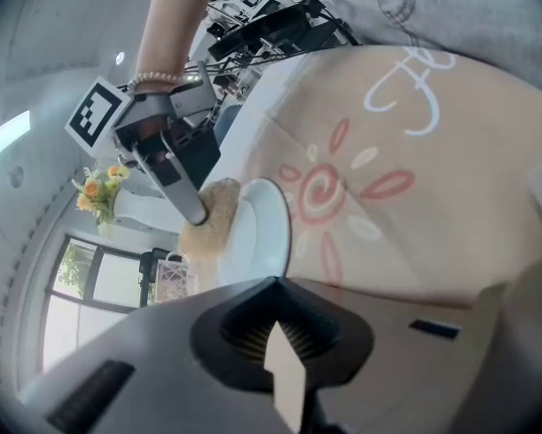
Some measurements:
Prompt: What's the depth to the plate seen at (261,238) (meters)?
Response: 0.137 m

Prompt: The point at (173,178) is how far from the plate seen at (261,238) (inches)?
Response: 4.0 in

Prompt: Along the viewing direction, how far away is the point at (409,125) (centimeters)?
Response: 5.5 cm

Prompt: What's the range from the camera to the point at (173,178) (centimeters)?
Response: 13.0 cm

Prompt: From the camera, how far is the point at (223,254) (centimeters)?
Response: 19.7 cm

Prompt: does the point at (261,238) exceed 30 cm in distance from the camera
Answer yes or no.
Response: no

